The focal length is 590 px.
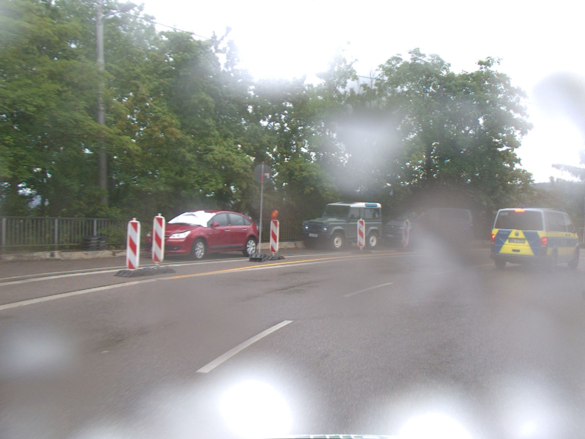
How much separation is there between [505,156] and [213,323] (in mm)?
35920

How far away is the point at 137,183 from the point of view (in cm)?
2180

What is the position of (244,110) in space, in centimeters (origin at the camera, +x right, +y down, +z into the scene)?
(-231, -498, 2847)

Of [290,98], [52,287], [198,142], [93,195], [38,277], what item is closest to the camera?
[52,287]

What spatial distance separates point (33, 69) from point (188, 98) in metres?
7.20

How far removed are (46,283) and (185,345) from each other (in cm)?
613

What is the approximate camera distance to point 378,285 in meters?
13.6

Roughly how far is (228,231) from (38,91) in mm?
6768

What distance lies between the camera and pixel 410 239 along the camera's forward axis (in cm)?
2776

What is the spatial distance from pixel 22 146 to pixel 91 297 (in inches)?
344

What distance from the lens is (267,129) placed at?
98.3ft

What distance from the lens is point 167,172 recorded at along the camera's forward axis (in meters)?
22.3

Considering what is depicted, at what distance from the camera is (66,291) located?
10765mm

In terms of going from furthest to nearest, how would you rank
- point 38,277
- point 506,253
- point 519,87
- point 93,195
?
point 519,87 > point 93,195 > point 506,253 > point 38,277

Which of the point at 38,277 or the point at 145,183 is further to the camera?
the point at 145,183

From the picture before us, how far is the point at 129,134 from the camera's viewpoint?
21.2 meters

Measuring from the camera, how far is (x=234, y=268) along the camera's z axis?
16509 mm

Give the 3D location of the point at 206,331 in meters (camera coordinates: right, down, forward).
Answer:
(-1.11, 1.39, 7.70)

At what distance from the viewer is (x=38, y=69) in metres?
17.7

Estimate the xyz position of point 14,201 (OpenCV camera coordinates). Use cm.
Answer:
(-873, -55, 1881)

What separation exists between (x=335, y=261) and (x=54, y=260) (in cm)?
859

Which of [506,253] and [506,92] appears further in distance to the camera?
[506,92]

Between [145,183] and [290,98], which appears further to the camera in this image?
[290,98]
